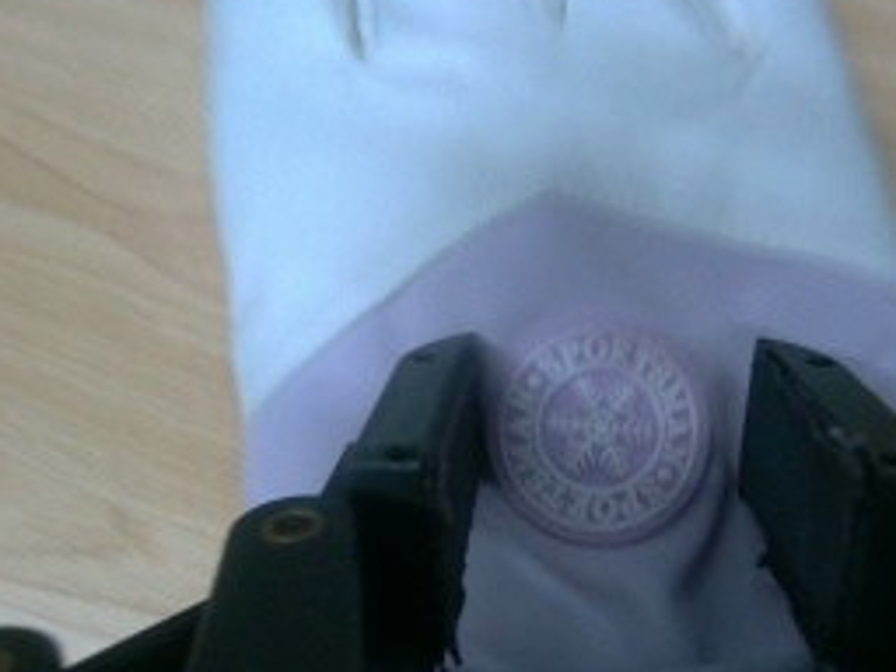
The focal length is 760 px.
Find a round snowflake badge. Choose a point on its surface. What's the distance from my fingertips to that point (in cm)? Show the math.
Where the fingertips would meet: pixel (598, 411), depth ≈ 11.2 cm
Round snowflake badge: pixel (596, 418), depth ≈ 10.3 cm
Forward = object depth - fingertip depth = 10.3 - 11.2 = -0.9 cm
Right of the fingertips ≈ -0.1 cm
Down from the fingertips ≈ 0.0 cm
Distance = √(forward² + right² + down²) = √((-0.9)² + (-0.1)² + 0.0²) = 0.9 cm
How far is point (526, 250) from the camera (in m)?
0.11
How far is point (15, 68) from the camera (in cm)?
16.8
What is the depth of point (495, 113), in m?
0.12
